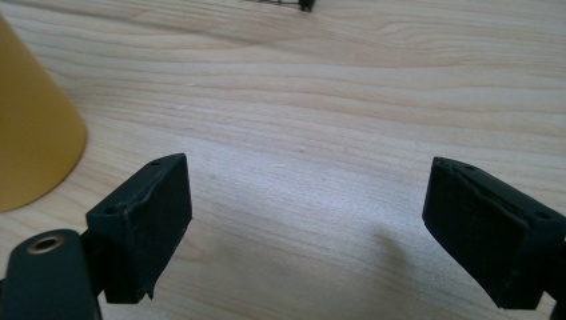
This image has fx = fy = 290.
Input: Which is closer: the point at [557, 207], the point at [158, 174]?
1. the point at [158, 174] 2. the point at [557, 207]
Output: 1.
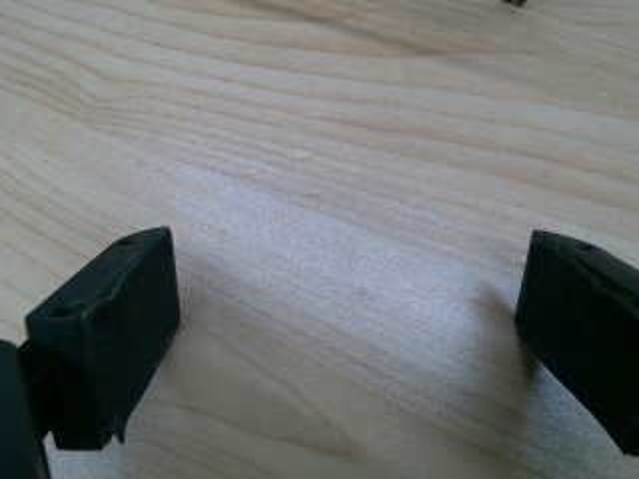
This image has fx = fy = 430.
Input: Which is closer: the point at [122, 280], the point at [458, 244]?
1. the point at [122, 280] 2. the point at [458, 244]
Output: 1.
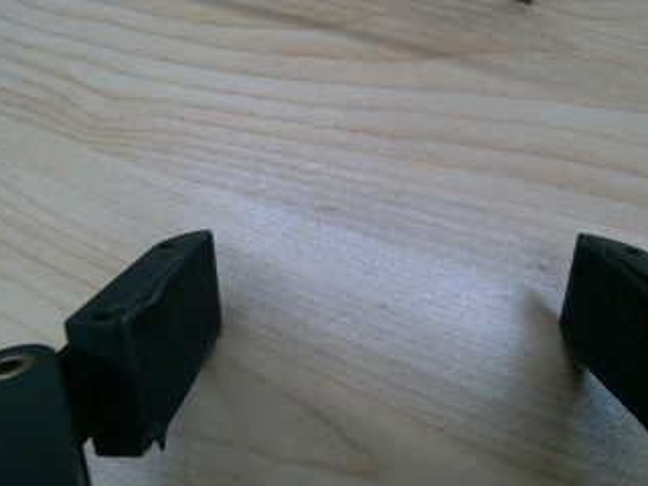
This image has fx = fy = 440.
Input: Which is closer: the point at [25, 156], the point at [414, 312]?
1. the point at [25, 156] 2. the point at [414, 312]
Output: 2.
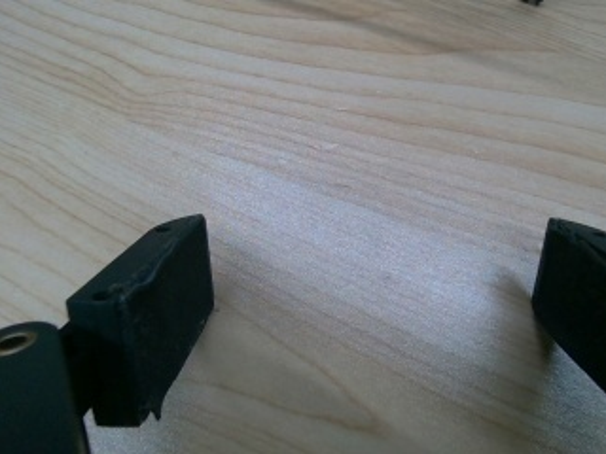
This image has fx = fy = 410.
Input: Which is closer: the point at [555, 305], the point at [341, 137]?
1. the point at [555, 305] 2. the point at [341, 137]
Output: 1.
